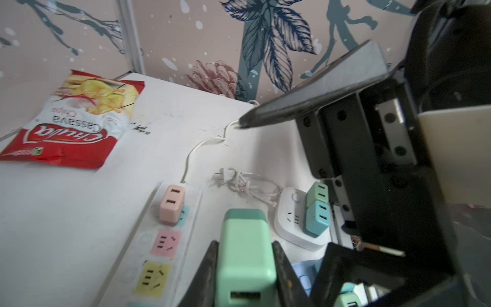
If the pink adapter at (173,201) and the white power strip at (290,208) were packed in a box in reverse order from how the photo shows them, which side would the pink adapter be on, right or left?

Right

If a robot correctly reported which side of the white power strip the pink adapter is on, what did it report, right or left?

Left

